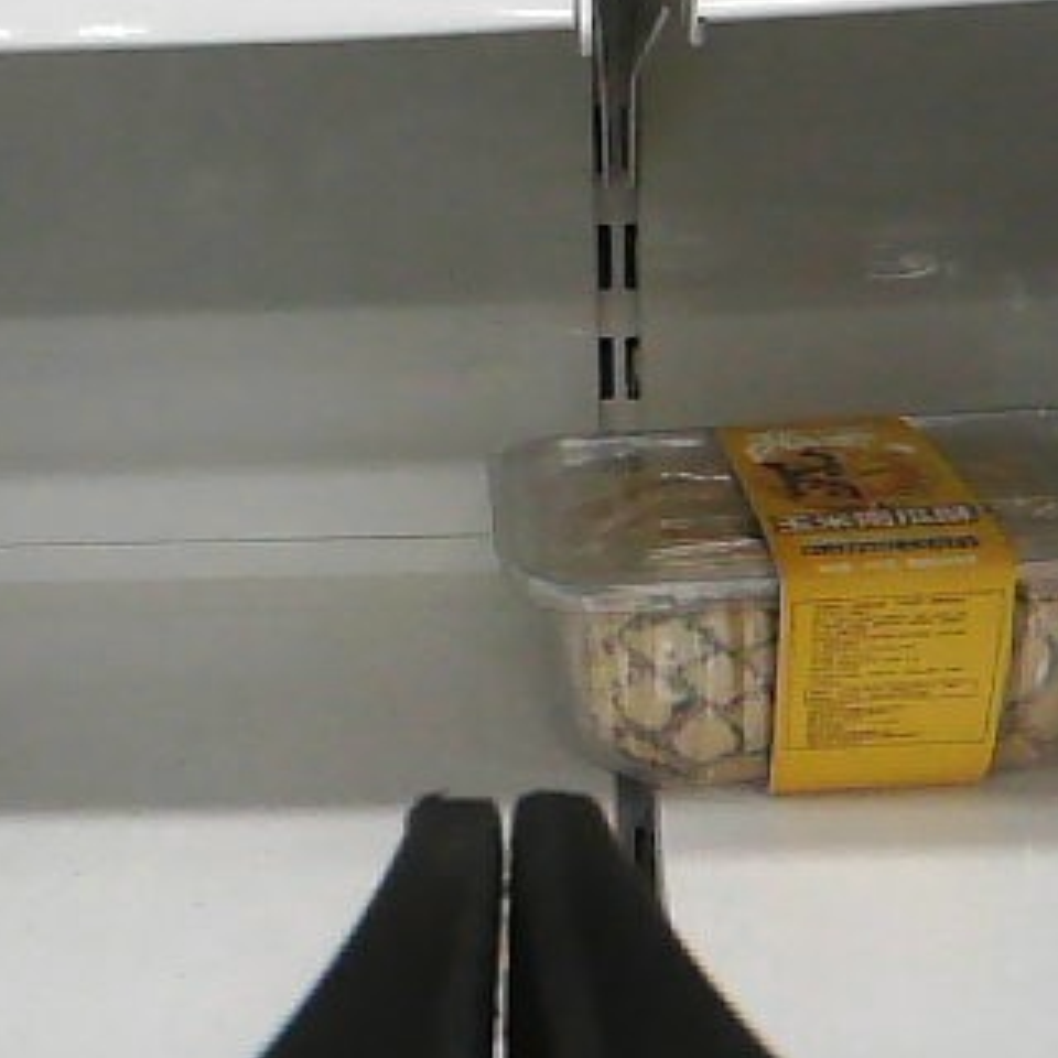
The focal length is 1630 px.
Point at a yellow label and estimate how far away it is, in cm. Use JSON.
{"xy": [894, 567], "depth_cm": 50.7}
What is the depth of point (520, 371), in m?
0.707
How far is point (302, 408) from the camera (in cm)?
71.9
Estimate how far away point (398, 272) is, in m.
0.695
